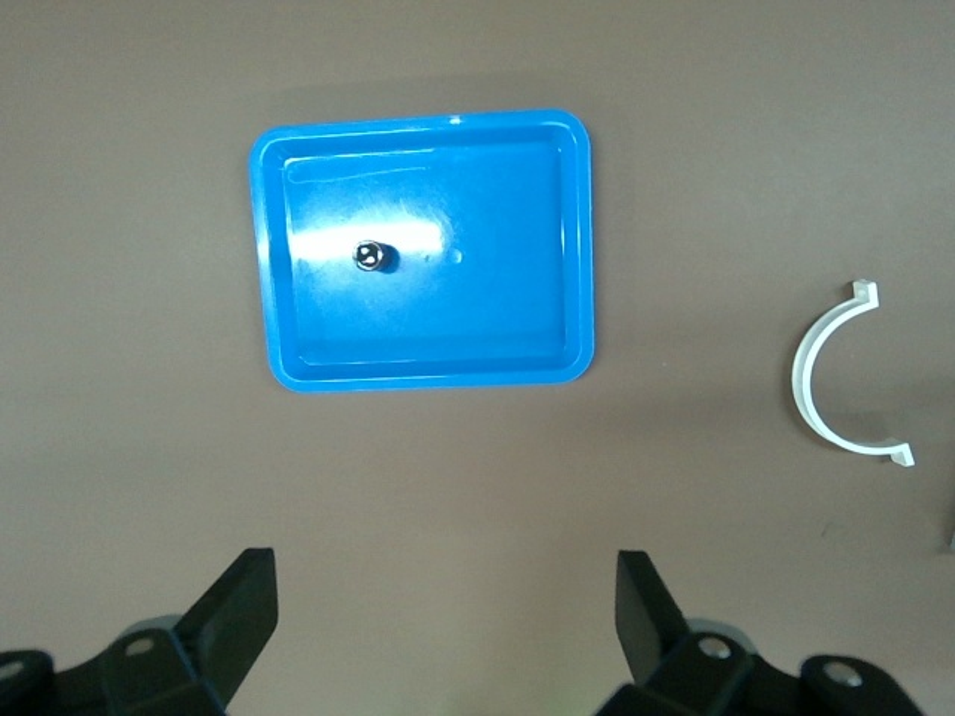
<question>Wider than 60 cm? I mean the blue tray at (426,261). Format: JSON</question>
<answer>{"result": false}</answer>
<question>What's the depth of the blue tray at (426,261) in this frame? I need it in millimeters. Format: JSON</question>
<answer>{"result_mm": 599}</answer>
